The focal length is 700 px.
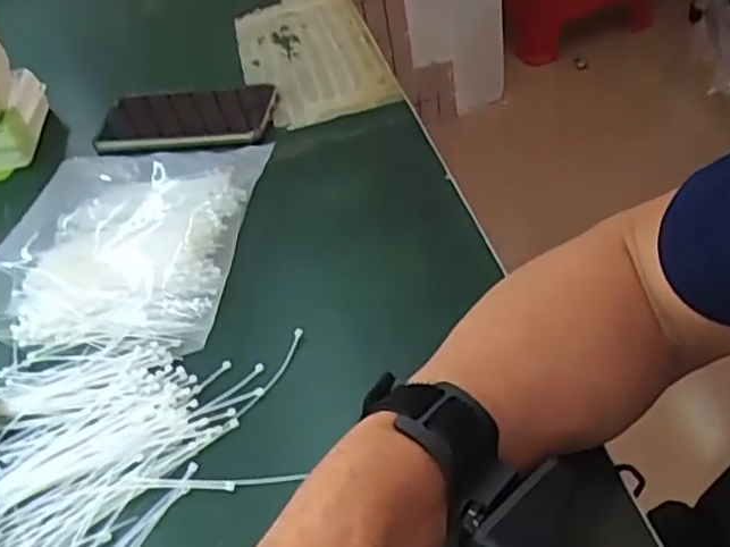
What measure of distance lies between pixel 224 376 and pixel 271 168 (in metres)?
0.182

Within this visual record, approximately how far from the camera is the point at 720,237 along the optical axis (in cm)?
31.5

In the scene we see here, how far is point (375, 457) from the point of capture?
264mm

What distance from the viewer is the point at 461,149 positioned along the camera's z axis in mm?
1722

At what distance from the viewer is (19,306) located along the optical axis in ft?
1.588

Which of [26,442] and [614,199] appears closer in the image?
[26,442]

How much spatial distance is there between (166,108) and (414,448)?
455mm

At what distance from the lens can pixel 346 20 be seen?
673 mm

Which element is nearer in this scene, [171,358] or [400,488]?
[400,488]

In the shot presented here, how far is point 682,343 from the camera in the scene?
363mm

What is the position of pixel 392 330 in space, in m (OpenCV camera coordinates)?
(0.021, 0.045, 0.553)

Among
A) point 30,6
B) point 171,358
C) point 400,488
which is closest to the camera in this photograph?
point 400,488

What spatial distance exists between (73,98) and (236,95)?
23.60 inches

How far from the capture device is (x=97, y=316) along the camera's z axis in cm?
46.7

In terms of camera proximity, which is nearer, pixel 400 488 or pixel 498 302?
pixel 400 488

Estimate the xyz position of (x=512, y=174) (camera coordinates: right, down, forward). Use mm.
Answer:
(382, -257, 1825)

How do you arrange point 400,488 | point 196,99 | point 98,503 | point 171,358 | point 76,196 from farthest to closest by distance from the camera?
point 196,99 > point 76,196 > point 171,358 > point 98,503 > point 400,488

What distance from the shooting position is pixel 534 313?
1.095 ft

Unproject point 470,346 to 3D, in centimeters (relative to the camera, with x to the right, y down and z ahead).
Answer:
(4.8, 3.3, 32.2)

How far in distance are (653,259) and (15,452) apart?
14.74 inches

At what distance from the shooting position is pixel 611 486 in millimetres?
347

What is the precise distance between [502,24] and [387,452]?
128.1cm

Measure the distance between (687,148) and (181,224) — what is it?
1.498 metres
